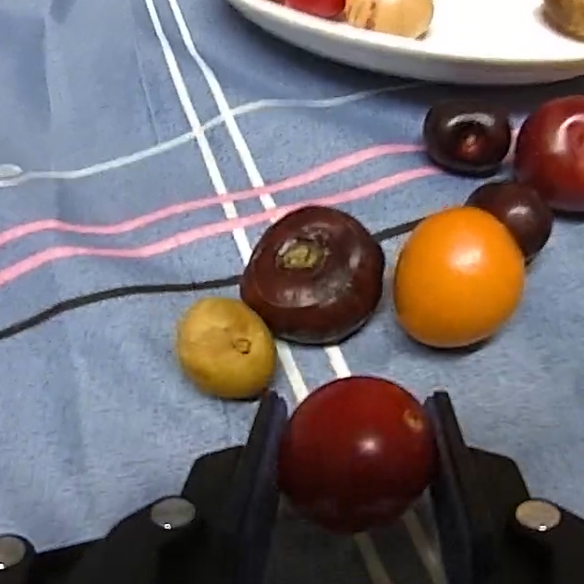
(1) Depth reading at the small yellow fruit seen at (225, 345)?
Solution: The camera is 14.1 centimeters from the small yellow fruit seen at (225, 345).
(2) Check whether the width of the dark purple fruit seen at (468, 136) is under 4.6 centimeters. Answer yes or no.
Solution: yes
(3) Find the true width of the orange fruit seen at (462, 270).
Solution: Roughly 3.5 centimeters.
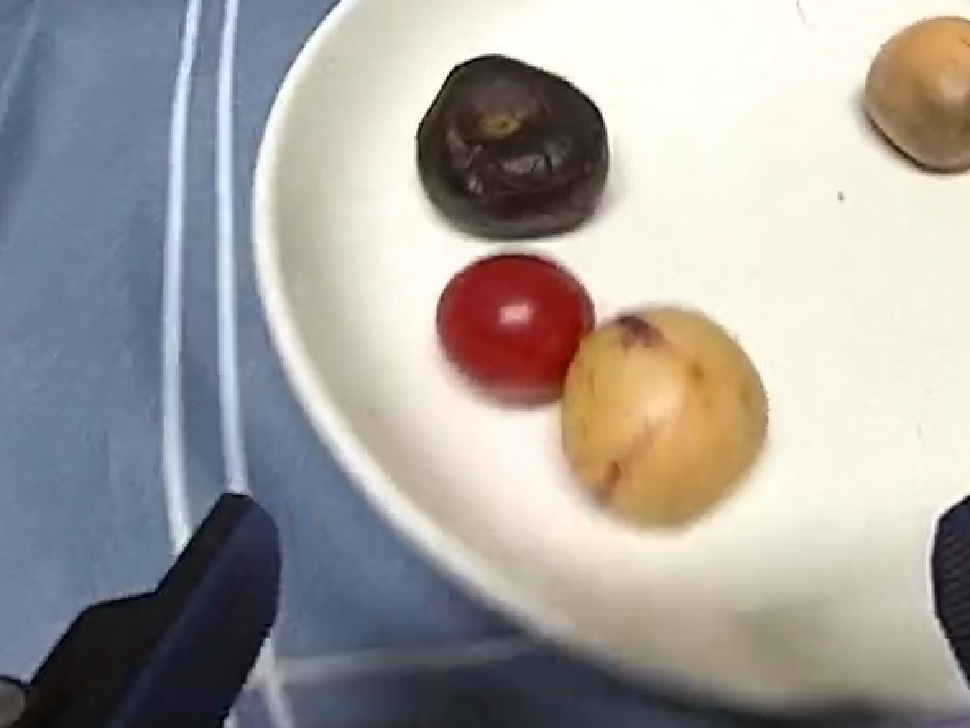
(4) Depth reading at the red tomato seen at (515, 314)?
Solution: The camera is 19.5 centimeters from the red tomato seen at (515, 314).
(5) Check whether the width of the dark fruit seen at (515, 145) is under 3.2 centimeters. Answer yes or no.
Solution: no
